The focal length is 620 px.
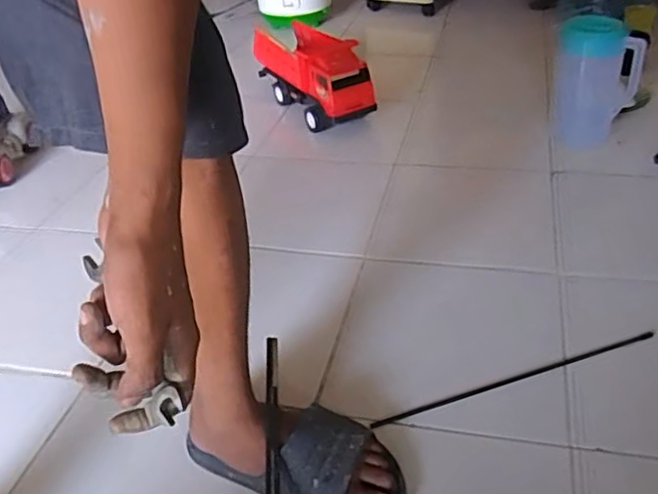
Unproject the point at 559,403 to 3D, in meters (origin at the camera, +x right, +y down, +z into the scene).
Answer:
(0.277, 0.187, 0.735)

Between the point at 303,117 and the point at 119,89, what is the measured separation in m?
1.024

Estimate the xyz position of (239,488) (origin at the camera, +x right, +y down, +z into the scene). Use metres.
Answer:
(-0.094, 0.257, 0.684)

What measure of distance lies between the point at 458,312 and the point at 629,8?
3.604 ft

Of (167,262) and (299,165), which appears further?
(299,165)

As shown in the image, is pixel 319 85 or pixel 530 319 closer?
pixel 530 319

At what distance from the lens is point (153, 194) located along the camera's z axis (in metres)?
0.369

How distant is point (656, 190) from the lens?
1.146 m

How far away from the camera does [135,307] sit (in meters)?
0.359

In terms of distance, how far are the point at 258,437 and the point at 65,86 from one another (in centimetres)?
37.9

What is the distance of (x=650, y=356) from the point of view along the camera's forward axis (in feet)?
2.561

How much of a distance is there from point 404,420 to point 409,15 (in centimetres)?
153.2

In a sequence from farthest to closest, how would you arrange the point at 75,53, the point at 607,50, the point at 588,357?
1. the point at 607,50
2. the point at 588,357
3. the point at 75,53

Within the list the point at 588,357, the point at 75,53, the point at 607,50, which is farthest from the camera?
the point at 607,50

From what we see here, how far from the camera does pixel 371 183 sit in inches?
52.27

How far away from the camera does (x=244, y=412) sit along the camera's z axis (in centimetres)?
63.3

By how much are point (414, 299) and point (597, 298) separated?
264 millimetres

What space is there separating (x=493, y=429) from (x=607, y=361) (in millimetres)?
199

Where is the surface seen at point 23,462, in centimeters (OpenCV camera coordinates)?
(-36.0, 25.4, 77.8)

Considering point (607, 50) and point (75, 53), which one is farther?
point (607, 50)

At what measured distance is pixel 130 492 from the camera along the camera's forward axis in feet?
2.290

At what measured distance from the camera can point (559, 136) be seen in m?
1.171

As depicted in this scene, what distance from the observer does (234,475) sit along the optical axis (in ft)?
2.282
